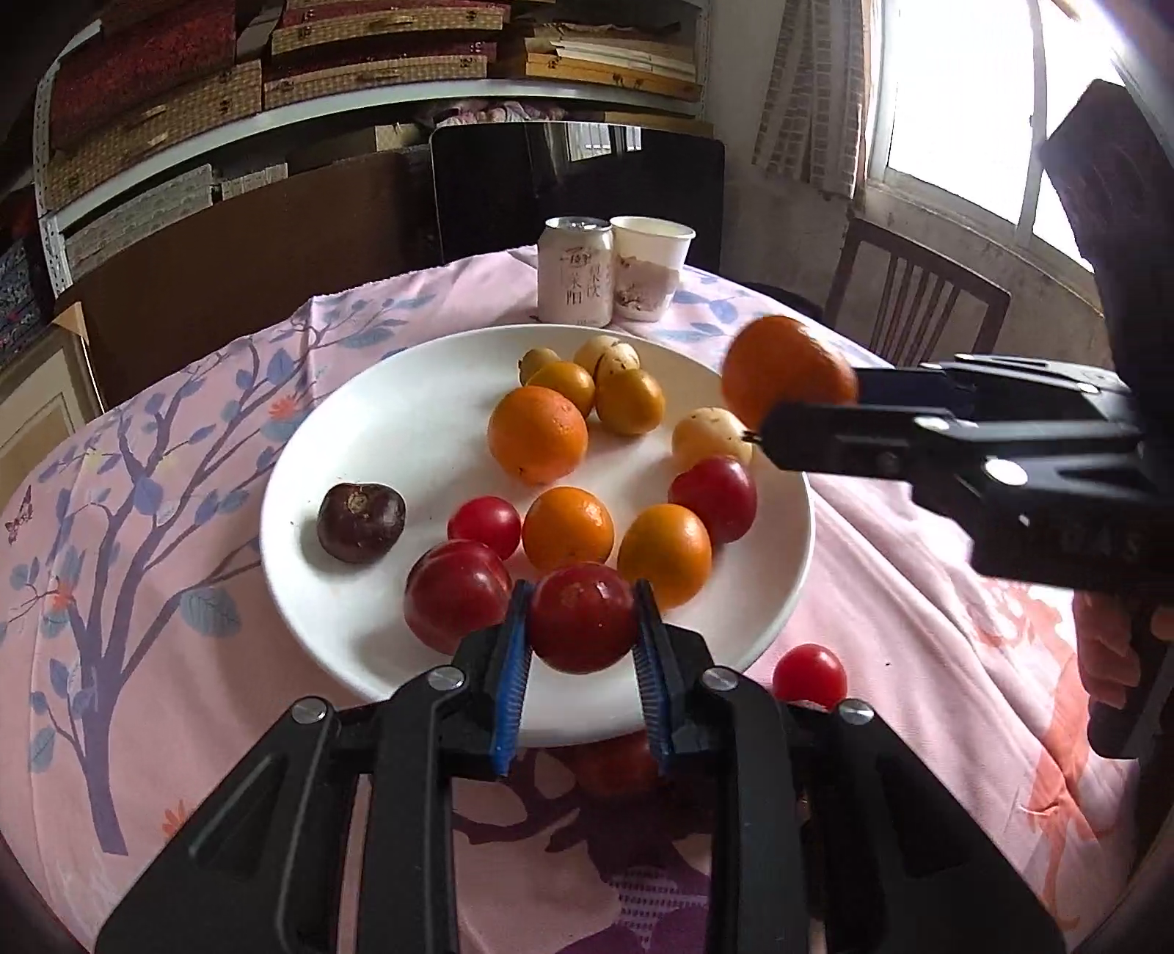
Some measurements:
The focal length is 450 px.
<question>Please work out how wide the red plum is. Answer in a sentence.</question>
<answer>The width of the red plum is 0.025 m.</answer>
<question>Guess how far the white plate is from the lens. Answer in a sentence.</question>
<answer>The distance from the camera to the white plate is 0.255 m.</answer>
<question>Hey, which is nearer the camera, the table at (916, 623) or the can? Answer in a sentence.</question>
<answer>Of the table and the can, the camera is closer to the table.</answer>
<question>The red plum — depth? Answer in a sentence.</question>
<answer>The scene depth at the red plum is 0.105 m.</answer>
